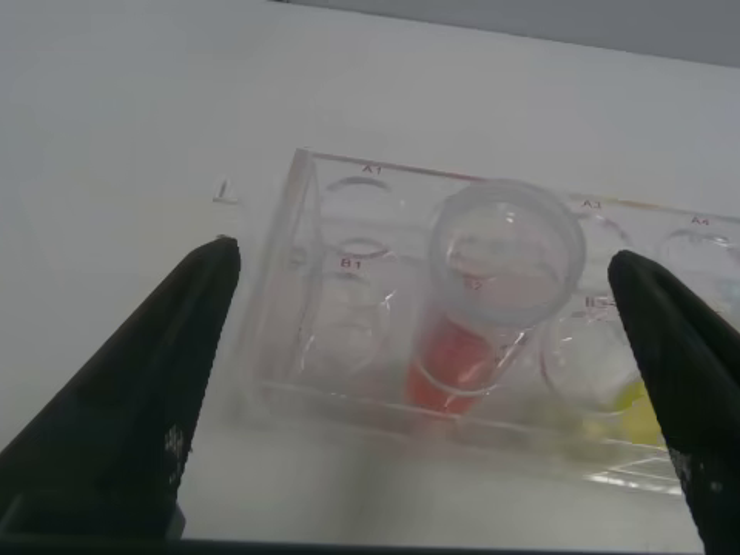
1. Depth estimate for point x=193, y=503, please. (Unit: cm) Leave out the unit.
18.2
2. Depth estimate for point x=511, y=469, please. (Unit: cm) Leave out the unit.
18.8
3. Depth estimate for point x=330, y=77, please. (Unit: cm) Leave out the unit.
29.0
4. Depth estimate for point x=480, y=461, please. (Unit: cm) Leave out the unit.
18.9
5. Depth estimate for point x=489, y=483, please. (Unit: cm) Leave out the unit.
18.6
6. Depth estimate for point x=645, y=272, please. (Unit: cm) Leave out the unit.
10.5
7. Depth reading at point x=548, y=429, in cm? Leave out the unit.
19.3
